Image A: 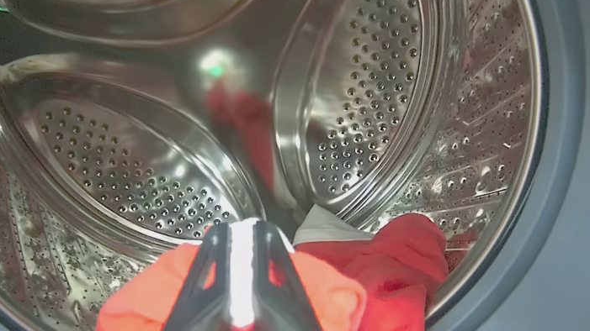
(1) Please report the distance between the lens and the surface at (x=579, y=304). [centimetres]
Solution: 16.1cm
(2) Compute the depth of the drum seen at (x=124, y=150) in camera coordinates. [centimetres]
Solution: 41.0cm
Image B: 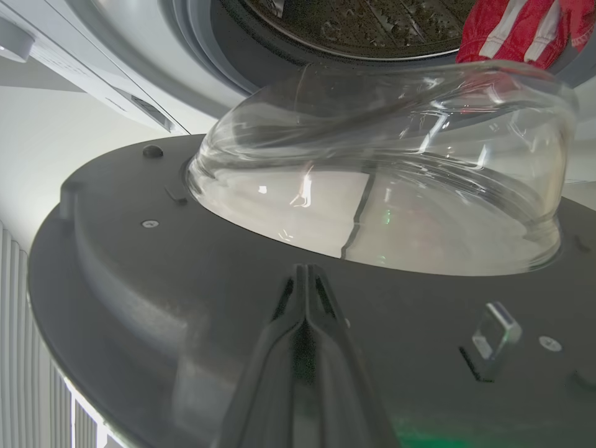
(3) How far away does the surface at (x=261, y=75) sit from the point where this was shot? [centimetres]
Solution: 29.1cm
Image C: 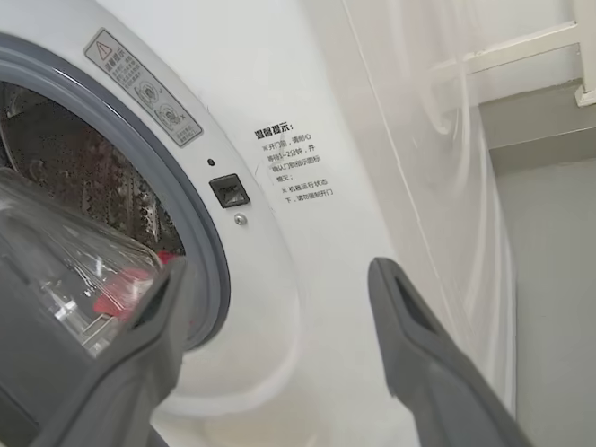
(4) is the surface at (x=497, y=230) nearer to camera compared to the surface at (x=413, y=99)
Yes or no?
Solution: no
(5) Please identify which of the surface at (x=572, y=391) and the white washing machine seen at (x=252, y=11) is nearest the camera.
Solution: the white washing machine seen at (x=252, y=11)
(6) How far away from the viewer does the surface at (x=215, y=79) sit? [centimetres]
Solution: 21.1cm
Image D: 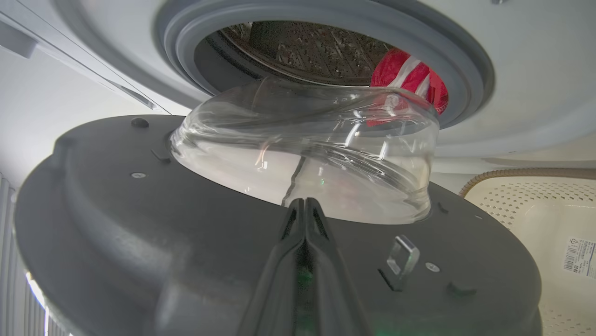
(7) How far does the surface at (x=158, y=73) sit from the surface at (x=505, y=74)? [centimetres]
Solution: 31.5cm
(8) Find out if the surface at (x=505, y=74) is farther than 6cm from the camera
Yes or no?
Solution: yes
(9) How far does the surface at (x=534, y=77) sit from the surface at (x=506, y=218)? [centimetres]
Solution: 36.0cm
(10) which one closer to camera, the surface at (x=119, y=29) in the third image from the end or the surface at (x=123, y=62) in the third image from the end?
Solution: the surface at (x=119, y=29) in the third image from the end
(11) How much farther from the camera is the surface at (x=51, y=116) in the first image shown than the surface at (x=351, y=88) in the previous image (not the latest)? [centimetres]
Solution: 15.6cm
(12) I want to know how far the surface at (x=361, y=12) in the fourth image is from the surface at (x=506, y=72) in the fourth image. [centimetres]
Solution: 9.8cm
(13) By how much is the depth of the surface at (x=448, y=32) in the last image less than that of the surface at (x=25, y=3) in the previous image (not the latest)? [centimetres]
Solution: 12.6cm
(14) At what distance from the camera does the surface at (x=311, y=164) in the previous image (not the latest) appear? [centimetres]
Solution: 22.5cm
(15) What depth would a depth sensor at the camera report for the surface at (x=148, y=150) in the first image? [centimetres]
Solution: 42.0cm
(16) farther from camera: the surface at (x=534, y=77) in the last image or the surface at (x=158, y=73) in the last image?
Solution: the surface at (x=158, y=73) in the last image
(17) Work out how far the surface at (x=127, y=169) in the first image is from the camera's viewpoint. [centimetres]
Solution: 41.4cm
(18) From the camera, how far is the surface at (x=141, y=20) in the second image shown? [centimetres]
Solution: 19.0cm
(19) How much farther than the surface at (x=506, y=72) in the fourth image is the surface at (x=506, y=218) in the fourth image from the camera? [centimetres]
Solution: 24.5cm
